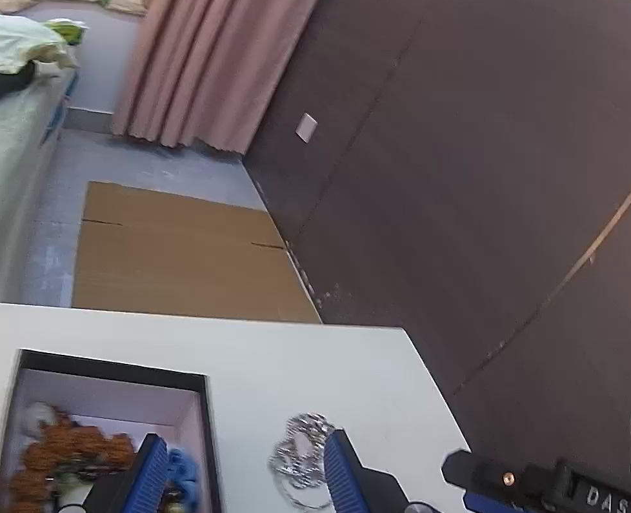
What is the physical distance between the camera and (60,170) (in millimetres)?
1160

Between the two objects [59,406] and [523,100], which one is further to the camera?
[523,100]

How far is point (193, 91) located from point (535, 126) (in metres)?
1.252

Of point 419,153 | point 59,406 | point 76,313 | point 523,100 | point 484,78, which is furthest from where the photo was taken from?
point 419,153

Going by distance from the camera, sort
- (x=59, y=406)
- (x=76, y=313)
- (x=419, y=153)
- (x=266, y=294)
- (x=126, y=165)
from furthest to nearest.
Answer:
1. (x=126, y=165)
2. (x=266, y=294)
3. (x=419, y=153)
4. (x=76, y=313)
5. (x=59, y=406)

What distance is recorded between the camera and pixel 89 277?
0.862 metres

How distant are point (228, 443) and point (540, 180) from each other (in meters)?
0.731

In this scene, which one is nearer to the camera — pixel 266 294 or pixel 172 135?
pixel 266 294

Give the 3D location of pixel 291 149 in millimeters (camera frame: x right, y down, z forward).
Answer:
(-78, -409, 1472)

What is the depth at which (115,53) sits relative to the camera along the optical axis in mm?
1318

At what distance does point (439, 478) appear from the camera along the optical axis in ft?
0.990

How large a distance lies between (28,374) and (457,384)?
77.3 centimetres

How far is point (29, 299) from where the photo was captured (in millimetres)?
721

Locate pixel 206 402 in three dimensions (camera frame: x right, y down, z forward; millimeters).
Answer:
(-57, 77, 194)

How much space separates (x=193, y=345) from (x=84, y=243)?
33.23 inches

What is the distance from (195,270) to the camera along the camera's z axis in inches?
42.38

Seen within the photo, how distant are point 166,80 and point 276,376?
1426 millimetres

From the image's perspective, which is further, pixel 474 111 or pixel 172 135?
pixel 172 135

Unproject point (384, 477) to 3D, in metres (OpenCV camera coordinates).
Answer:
(0.019, 0.054, 0.087)

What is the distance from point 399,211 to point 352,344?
655 mm

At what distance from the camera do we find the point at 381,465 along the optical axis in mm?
286

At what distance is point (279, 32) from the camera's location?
1446 mm

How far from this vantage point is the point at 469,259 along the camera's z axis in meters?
0.800
